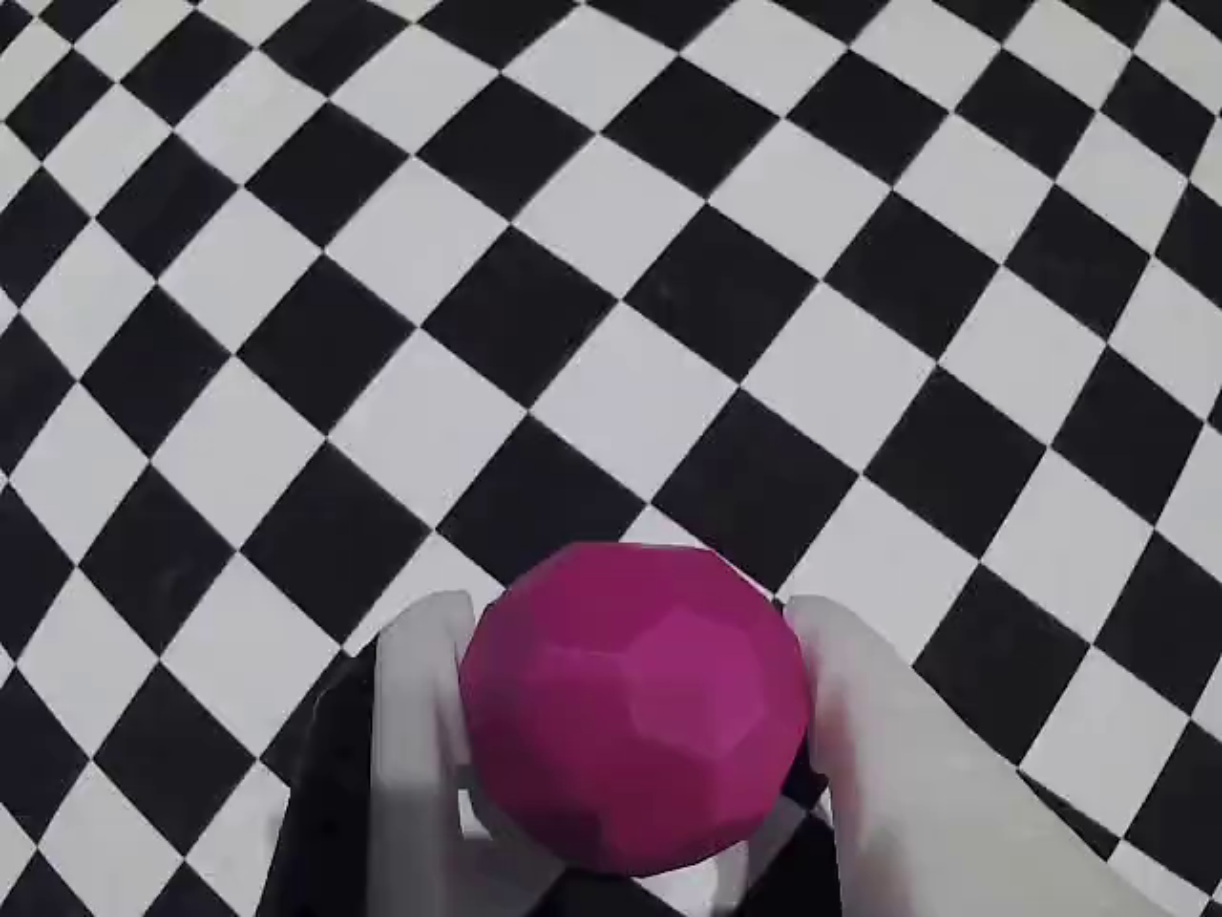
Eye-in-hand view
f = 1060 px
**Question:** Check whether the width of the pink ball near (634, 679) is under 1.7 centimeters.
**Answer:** No

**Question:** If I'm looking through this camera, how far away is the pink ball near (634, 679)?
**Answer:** 95 millimeters

